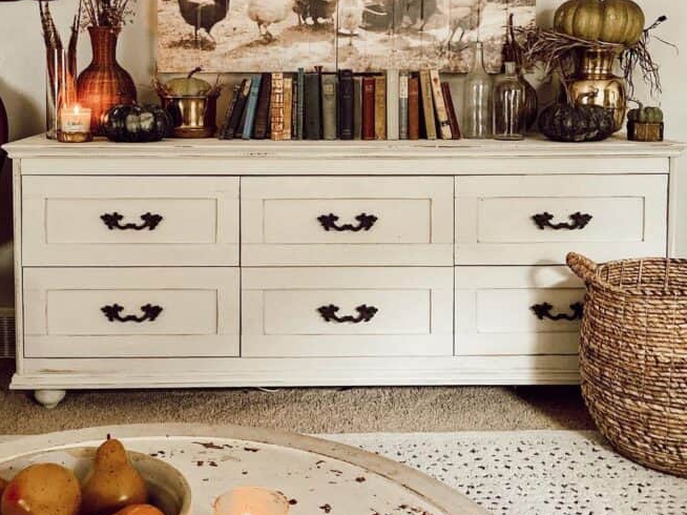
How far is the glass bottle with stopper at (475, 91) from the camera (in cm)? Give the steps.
Edge pixels: (477, 43), (476, 139)
Actual size ≈ 33.0 cm
Size in pixels = sqrt((477 - 476)^2 + (139 - 43)^2) = 96 px
Focal length ≈ 890 px
Depth = focal length * actual size / size in pixels = 890 * 33.0 / 96 = 305.9 cm
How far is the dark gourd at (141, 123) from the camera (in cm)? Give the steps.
Edge pixels: (102, 124), (171, 124)
Actual size ≈ 22.4 cm
Size in pixels = 171 - 102 = 69 px
Depth = focal length * actual size / size in pixels = 890 * 22.4 / 69 = 288.9 cm
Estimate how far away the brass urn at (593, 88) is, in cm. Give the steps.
Edge pixels: (613, 45), (613, 132)
Actual size ≈ 29.6 cm
Size in pixels = 132 - 45 = 87 px
Depth = focal length * actual size / size in pixels = 890 * 29.6 / 87 = 302.8 cm
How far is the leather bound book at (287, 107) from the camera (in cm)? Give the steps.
Edge pixels: (288, 74), (287, 139)
Actual size ≈ 22.2 cm
Size in pixels = sqrt((288 - 287)^2 + (139 - 74)^2) = 65 px
Depth = focal length * actual size / size in pixels = 890 * 22.2 / 65 = 304.0 cm
